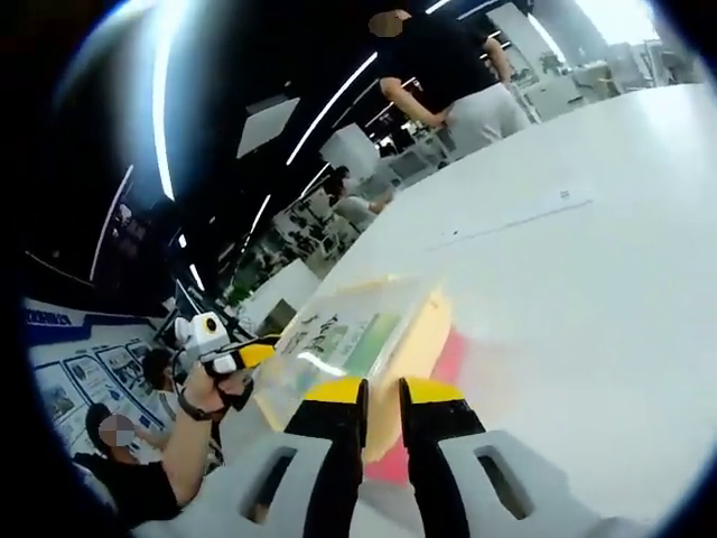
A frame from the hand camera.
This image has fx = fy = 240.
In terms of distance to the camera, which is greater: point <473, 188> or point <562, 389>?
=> point <473, 188>
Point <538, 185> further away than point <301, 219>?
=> No.
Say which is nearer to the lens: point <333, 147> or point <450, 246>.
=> point <450, 246>
